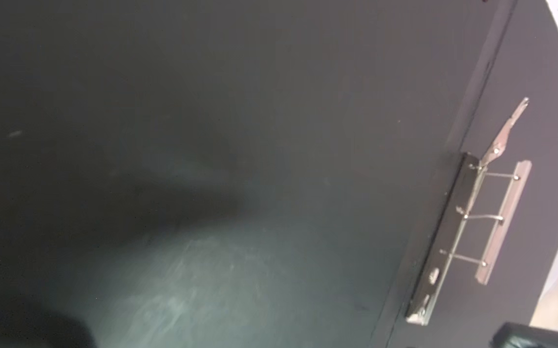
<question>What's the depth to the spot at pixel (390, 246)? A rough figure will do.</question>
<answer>Looks like 17 cm.</answer>
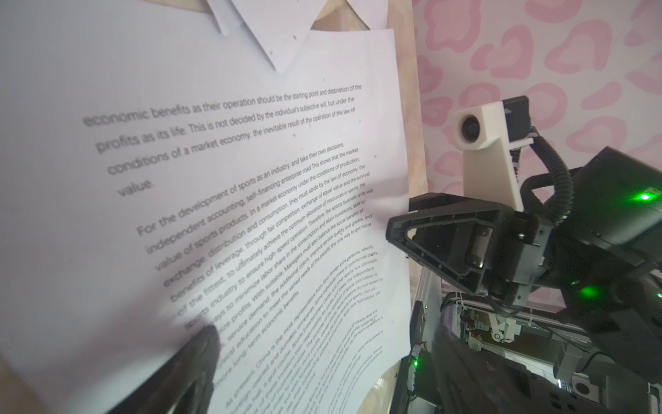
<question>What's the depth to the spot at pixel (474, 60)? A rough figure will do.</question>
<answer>Looks like 37 cm.</answer>
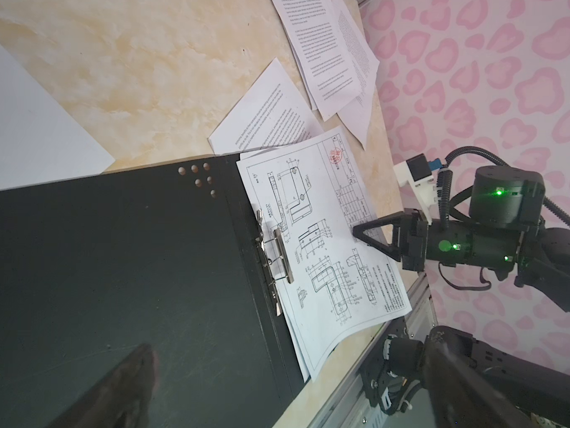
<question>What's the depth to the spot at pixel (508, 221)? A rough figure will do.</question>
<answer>Looks like 34 cm.</answer>
